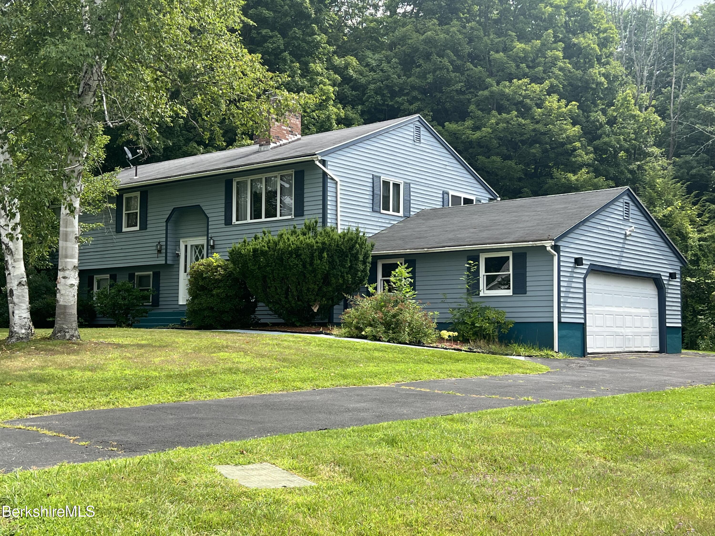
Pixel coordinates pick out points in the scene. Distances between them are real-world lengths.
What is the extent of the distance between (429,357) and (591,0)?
144 ft

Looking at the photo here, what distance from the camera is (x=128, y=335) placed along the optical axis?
62.3 feet

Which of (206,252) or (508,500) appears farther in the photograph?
(206,252)

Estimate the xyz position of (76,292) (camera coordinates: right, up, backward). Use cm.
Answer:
(-586, -50, -1598)

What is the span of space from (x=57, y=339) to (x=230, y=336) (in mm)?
4060

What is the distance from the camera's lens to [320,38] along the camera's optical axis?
146 ft

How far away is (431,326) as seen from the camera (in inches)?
784

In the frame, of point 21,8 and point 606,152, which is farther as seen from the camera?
point 606,152

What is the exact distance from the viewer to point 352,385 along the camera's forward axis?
12500mm

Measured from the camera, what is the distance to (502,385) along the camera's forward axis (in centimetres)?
1273

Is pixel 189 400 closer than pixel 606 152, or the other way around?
pixel 189 400

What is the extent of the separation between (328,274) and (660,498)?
1605 cm

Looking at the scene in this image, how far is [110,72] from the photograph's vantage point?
15.2 m

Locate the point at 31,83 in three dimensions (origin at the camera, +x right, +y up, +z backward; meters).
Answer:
(-6.33, 3.59, -14.90)

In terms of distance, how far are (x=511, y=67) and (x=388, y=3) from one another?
12.3m

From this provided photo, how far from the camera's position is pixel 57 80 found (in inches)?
570

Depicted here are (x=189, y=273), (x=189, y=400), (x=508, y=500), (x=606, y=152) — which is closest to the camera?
(x=508, y=500)

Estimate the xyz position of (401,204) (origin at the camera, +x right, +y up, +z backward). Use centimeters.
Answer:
(158, 228, -2731)

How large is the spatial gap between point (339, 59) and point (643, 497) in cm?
4418

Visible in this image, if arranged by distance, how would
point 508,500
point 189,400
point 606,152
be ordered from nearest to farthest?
point 508,500, point 189,400, point 606,152

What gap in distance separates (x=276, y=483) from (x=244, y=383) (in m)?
6.78

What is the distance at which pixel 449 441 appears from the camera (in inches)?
278

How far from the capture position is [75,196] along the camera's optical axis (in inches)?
593
